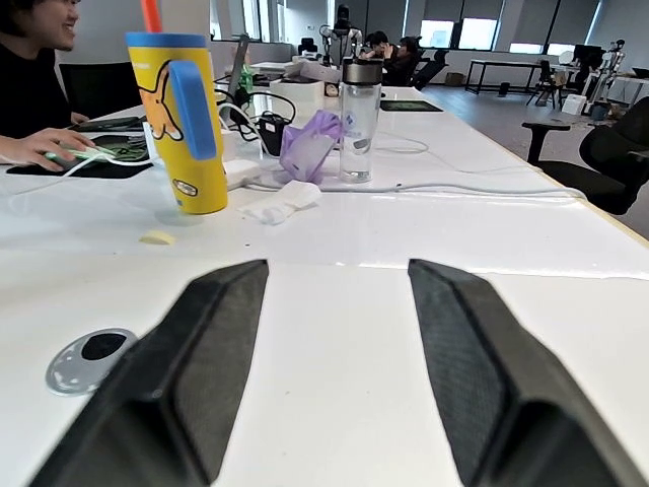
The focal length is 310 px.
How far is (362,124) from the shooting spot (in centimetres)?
50.3

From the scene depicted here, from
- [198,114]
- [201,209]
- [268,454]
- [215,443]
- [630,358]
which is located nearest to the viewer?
[215,443]

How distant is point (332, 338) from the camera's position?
0.820 feet

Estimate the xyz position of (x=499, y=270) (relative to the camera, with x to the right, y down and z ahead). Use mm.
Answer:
(186, 12, 335)

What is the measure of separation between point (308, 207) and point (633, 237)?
1.439 feet

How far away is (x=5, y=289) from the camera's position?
0.285 m

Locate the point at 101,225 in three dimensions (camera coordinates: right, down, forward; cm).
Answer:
(-29.2, -4.3, 39.8)

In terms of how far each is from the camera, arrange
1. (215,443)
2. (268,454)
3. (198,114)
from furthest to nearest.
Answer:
(198,114), (268,454), (215,443)

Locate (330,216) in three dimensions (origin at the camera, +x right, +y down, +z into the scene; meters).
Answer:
(0.003, -0.060, 0.437)

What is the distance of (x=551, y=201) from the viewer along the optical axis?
1.608 ft

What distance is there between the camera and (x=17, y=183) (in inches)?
20.11

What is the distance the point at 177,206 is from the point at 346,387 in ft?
1.233

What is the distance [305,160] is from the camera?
0.512 meters

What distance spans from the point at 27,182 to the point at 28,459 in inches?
21.16

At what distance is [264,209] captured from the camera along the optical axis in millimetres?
439

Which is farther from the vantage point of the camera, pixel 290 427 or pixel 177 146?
pixel 177 146

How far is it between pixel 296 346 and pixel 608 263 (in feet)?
1.208

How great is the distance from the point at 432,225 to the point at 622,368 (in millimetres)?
241

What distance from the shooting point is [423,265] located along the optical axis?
0.295 feet

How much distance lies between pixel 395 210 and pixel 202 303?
0.419 meters

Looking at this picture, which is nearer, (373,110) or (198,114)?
(198,114)

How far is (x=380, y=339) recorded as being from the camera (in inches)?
9.86

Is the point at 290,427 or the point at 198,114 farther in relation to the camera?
the point at 198,114
